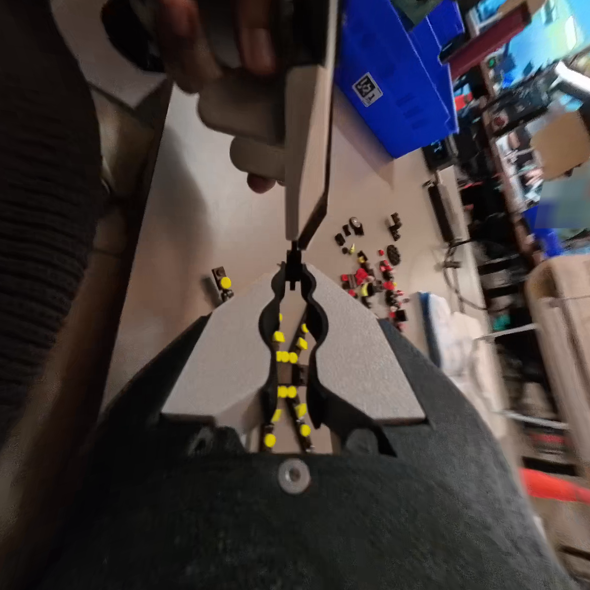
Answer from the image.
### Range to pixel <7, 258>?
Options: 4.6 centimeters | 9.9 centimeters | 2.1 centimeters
9.9 centimeters

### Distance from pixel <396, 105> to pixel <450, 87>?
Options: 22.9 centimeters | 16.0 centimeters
16.0 centimeters

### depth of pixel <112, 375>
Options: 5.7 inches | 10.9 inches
5.7 inches

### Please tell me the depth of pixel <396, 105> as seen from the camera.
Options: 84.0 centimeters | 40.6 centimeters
40.6 centimeters

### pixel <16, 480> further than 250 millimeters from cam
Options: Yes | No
No

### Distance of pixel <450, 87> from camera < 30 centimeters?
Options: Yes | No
No

